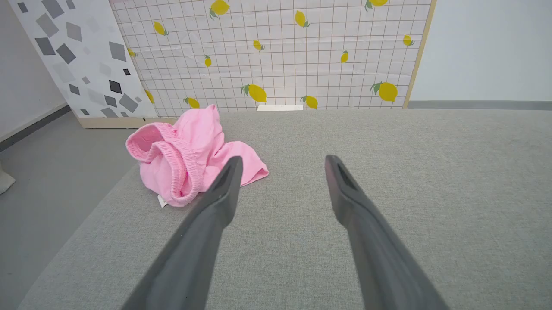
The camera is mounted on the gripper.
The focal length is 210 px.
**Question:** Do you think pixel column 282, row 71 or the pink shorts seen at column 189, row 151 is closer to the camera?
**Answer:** the pink shorts seen at column 189, row 151

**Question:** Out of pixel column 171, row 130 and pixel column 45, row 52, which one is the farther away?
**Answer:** pixel column 45, row 52

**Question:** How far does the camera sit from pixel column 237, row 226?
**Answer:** approximately 256 millimetres

